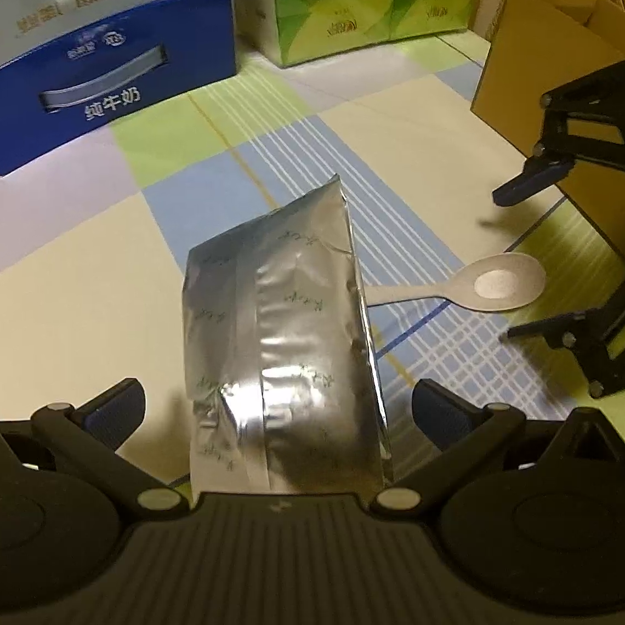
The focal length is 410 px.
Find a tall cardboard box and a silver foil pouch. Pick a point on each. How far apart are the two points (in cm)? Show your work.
Tall cardboard box: pixel (555, 35), depth ~ 19.3 cm
Silver foil pouch: pixel (281, 372), depth ~ 15.0 cm
Offset in the image plane ~ 27.7 cm
Depth offset = 19.3 - 15.0 = 4.3 cm
Straight-line distance = sqrt(offset in the image plane**2 + depth offset**2) = sqrt(27.7**2 + 4.3**2) = 28.0 cm
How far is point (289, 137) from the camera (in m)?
0.28
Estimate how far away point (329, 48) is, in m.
0.33
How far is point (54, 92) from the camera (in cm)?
24.3
